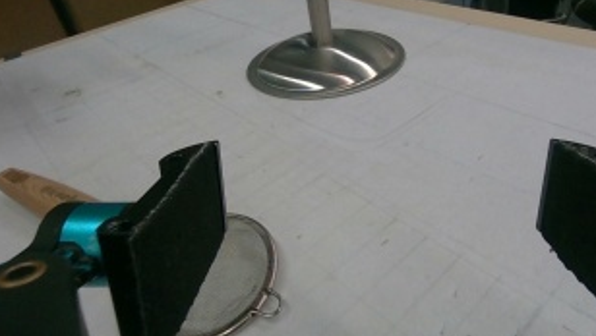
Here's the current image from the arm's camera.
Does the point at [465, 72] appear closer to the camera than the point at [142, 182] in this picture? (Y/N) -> N
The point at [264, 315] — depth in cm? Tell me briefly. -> The point at [264, 315] sits 18.7 centimeters from the camera.
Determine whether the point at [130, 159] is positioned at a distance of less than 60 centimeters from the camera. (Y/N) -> Y
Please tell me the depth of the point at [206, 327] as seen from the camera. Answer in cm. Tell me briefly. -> The point at [206, 327] lies at roughly 18.9 centimeters from the camera.
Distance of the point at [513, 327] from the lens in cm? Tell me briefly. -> The distance between the lens and the point at [513, 327] is 16.2 centimeters.
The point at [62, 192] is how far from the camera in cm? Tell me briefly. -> The distance from the camera to the point at [62, 192] is 25.8 centimeters.
